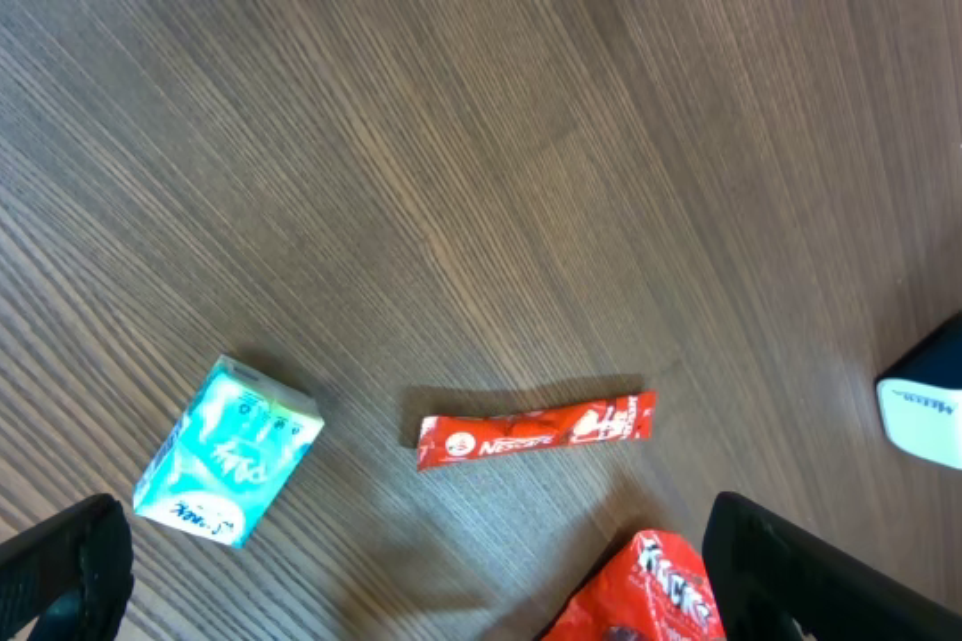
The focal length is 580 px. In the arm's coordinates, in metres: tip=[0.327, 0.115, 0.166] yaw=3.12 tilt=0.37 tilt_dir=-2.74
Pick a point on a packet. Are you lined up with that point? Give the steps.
Packet: pixel (248, 426)
Where the gripper would land: (279, 281)
Error right in the image ~ -0.020 m
Error up in the image ~ -0.055 m
Image right, in the arm's axes = (cos(yaw), sin(yaw)) = (cos(3.12), sin(3.12)) = (-1.000, 0.022)
Image up, in the arm's axes = (-sin(yaw), cos(yaw)) = (-0.022, -1.000)
Move = error right * image right + error up * image up = -0.020 * (-1.000, 0.022) + (-0.055) * (-0.022, -1.000) = (0.021, 0.055) m
Goal = tip + move = (0.327, 0.115) + (0.021, 0.055) = (0.348, 0.170) m
Distance to move = sqrt(0.021**2 + 0.055**2) = 0.059 m
Lined up (within 0.02 m)? 0.059 >= 0.02, so no
